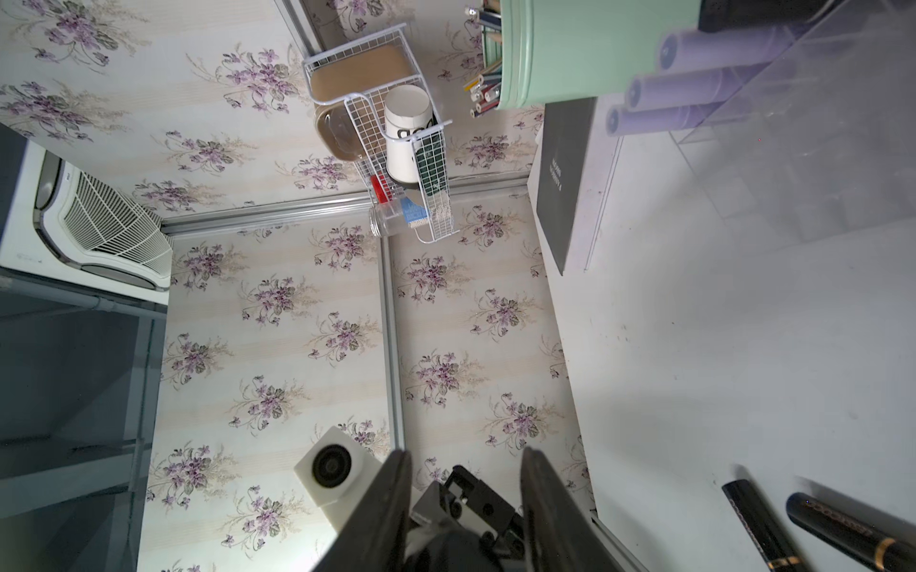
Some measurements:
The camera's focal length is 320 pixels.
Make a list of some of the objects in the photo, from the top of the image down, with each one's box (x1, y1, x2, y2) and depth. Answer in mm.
1. mint green pencil cup: [497, 0, 700, 109], 240 mm
2. white wire basket: [303, 24, 457, 244], 442 mm
3. brown plastic container: [310, 45, 413, 161], 449 mm
4. white cup: [384, 85, 435, 188], 427 mm
5. dark gray book: [536, 95, 620, 274], 400 mm
6. white security camera: [294, 427, 382, 532], 193 mm

